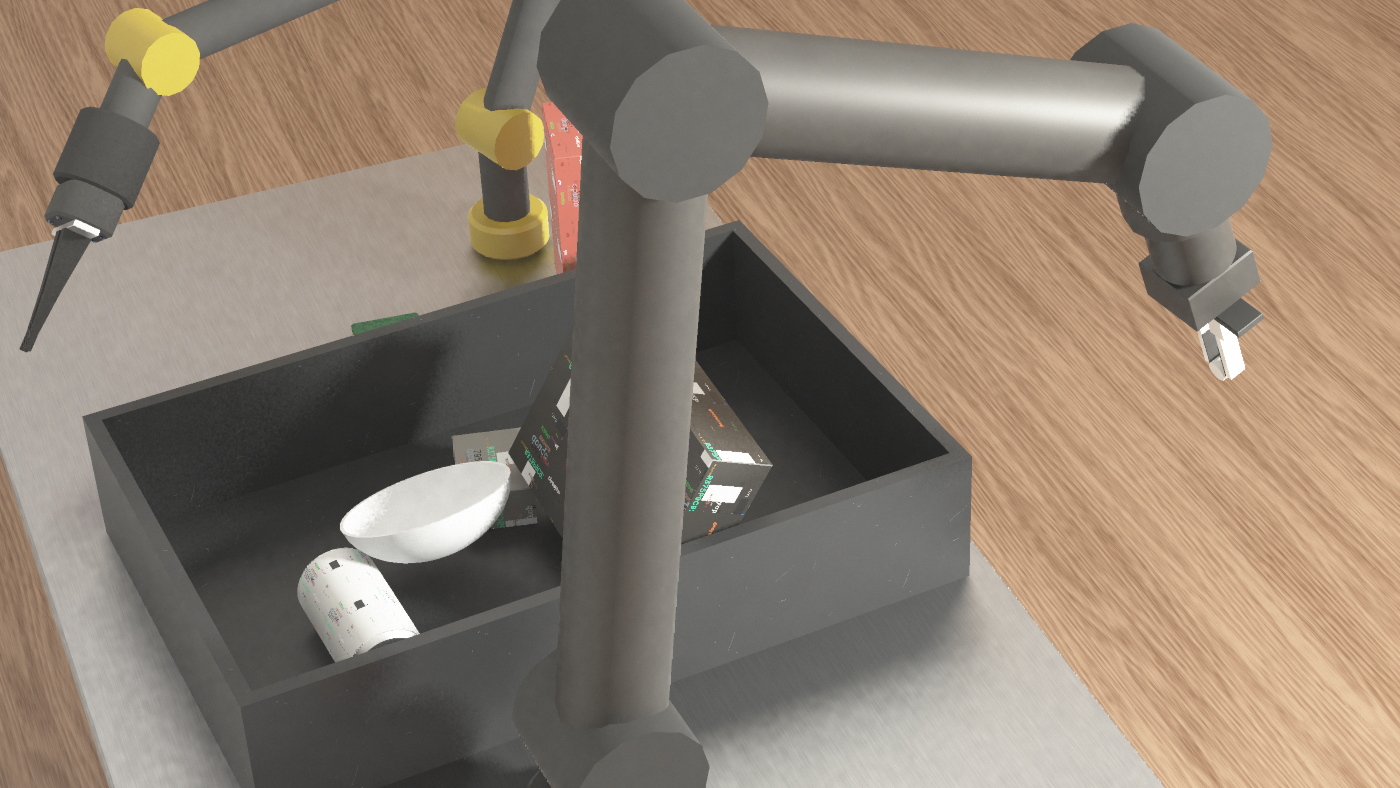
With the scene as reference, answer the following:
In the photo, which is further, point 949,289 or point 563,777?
point 949,289

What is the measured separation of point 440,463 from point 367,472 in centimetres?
6.3

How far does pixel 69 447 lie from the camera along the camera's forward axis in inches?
95.34

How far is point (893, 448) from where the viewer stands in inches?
89.10

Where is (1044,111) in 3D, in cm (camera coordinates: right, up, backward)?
(21.9, 17.9, -175.9)

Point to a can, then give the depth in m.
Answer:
(351, 604), 2.126 m

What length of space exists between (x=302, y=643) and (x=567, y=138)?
54.1 centimetres

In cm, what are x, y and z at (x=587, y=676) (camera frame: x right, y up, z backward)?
(-7.6, -19.2, -187.9)

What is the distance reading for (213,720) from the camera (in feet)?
6.85

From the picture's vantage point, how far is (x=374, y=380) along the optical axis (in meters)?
2.35

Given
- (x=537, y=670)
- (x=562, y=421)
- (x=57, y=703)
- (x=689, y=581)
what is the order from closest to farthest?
1. (x=537, y=670)
2. (x=689, y=581)
3. (x=562, y=421)
4. (x=57, y=703)

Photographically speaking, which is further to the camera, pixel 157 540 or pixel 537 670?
pixel 157 540

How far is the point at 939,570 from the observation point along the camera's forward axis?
2212 millimetres

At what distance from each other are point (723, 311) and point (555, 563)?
340 mm

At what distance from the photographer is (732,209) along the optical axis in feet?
12.75

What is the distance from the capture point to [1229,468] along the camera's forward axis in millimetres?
3360

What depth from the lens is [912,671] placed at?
2140 millimetres

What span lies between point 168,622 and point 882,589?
55.9 cm
